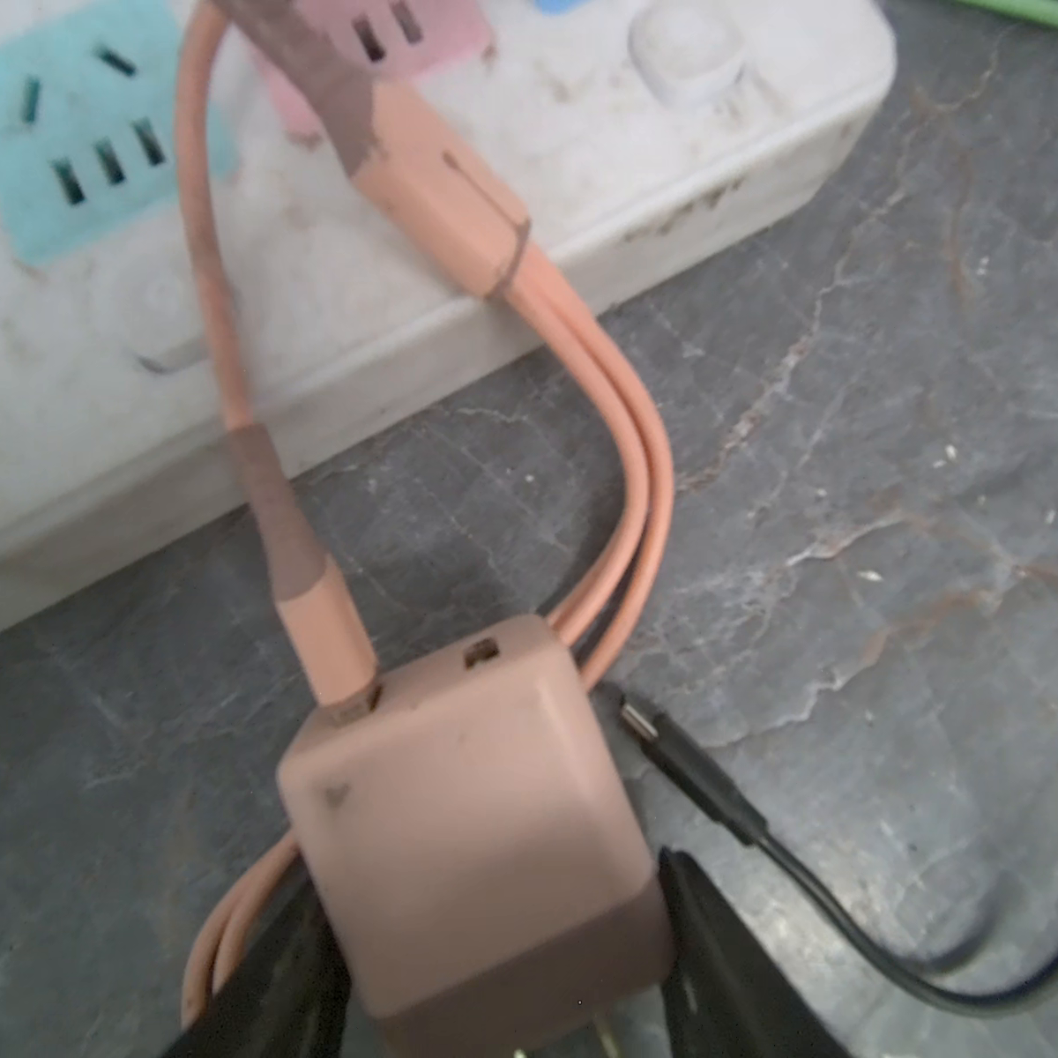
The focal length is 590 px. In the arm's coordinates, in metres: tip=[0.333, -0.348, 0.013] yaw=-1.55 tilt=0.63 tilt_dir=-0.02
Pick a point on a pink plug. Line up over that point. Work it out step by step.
Pink plug: at (475, 825)
Going straight down, the gripper lands at: (509, 869)
Error right in the picture ≈ -0.005 m
Error up in the picture ≈ 0.012 m
Picture right, in the arm's axes = (cos(yaw), sin(yaw)) = (cos(-1.55), sin(-1.55)) = (0.021, -1.000)
Picture up, in the arm's axes = (-sin(yaw), cos(yaw)) = (1.000, 0.021)
Move = error right × picture right + error up × picture up = -0.005 × (0.021, -1.000) + 0.012 × (1.000, 0.021) = (0.012, 0.005) m
Goal = tip + move = (0.333, -0.348) + (0.012, 0.005) = (0.345, -0.343) m
Length of the move = √(0.012² + 0.005²) = 0.013 m
Already lined up (within 0.02 m)? 0.013 < 0.02, so yes
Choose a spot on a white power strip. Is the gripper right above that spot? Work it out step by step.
White power strip: at (723, 155)
Going straight down, the gripper lands at: (509, 869)
Error right in the picture ≈ 0.032 m
Error up in the picture ≈ 0.100 m
Picture right, in the arm's axes = (cos(yaw), sin(yaw)) = (cos(-1.55), sin(-1.55)) = (0.021, -1.000)
Picture up, in the arm's axes = (-sin(yaw), cos(yaw)) = (1.000, 0.021)
Move = error right × picture right + error up × picture up = 0.032 × (0.021, -1.000) + 0.100 × (1.000, 0.021) = (0.101, -0.030) m
Goal = tip + move = (0.333, -0.348) + (0.101, -0.030) = (0.434, -0.378) m
Length of the move = √(0.101² + (-0.030)²) = 0.105 m
Lined up (within 0.02 m)? 0.105 ≥ 0.02, so no
